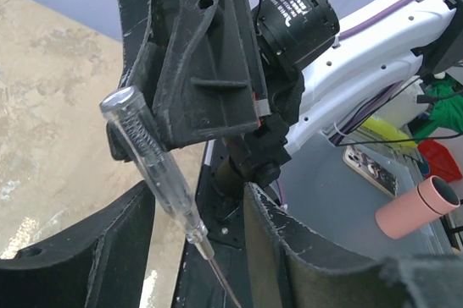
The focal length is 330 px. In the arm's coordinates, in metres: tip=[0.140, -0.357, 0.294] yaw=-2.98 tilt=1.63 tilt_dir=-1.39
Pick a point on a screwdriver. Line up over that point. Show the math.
Screwdriver: pixel (125, 108)
Where the gripper would land: below the picture
Error right in the picture ≈ -0.042 m
Error up in the picture ≈ -0.013 m, ignoring height (the point only appears above the landing spot because of the viewpoint)
Picture right, in the arm's axes = (cos(yaw), sin(yaw)) = (cos(-2.98), sin(-2.98)) = (-0.987, -0.161)
Picture up, in the arm's axes = (-sin(yaw), cos(yaw)) = (0.161, -0.987)
Move = error right × picture right + error up × picture up = -0.042 × (-0.987, -0.161) + (-0.013) × (0.161, -0.987) = (0.039, 0.020) m
Goal = tip + move = (0.140, -0.357) + (0.039, 0.020) = (0.179, -0.337) m
Length of the move = √(0.039² + 0.020²) = 0.044 m
Lined up to begin with (within 0.02 m)? 0.044 ≥ 0.02, so no
